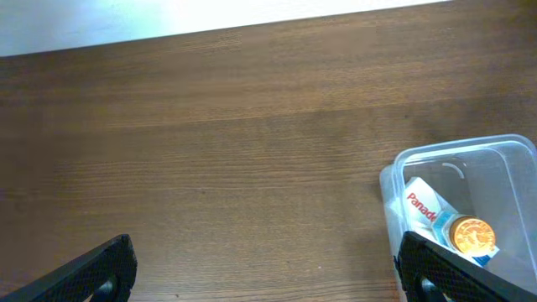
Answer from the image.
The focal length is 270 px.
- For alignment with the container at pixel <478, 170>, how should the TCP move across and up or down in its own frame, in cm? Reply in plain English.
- In the end effector's frame, pointing the fingers straight at the container at pixel <478, 170> calls for a shift of 27.4 centimetres right and 10.5 centimetres down.
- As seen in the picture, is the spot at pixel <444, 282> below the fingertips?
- Yes.
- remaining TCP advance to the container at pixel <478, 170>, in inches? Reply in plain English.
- The approach-axis offset between the TCP and the container at pixel <478, 170> is 9.2 inches.
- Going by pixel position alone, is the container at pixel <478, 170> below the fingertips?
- No.
